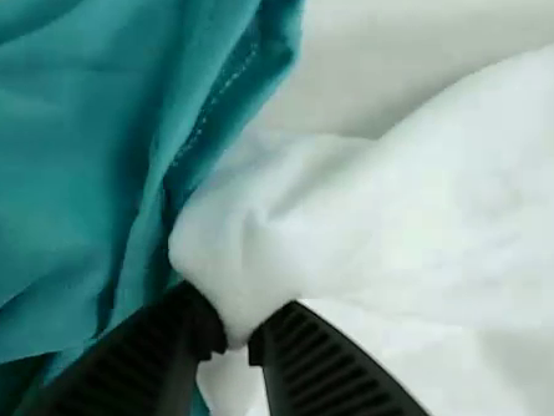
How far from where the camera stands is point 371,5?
0.136 meters

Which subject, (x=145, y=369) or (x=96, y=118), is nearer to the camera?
(x=145, y=369)

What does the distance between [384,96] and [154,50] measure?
0.059m

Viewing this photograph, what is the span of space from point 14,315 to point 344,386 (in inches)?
3.31

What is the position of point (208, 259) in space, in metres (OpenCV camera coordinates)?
(-0.016, 0.012, 0.128)

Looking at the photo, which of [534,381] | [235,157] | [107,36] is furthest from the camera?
[534,381]

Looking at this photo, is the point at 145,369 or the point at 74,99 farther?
the point at 74,99

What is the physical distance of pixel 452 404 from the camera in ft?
0.595

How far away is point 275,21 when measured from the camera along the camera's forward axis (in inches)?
4.68

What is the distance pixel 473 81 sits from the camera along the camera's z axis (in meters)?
0.143

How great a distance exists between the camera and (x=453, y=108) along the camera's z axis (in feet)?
0.469

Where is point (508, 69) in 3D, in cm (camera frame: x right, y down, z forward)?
(5.8, -3.5, 14.3)

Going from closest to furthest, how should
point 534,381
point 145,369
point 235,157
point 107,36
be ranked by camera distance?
point 145,369 → point 107,36 → point 235,157 → point 534,381

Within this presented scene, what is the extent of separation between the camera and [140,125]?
13.4cm

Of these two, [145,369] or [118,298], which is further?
[118,298]

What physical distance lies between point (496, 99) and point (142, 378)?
108mm

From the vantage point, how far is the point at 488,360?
17.9cm

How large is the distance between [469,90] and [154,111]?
0.257 feet

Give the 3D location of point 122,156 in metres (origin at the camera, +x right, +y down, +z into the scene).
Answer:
(-0.038, -0.013, 0.136)

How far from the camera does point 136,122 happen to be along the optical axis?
134 mm

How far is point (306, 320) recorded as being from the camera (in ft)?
0.367

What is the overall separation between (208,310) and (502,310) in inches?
3.80

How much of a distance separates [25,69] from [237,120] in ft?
0.154
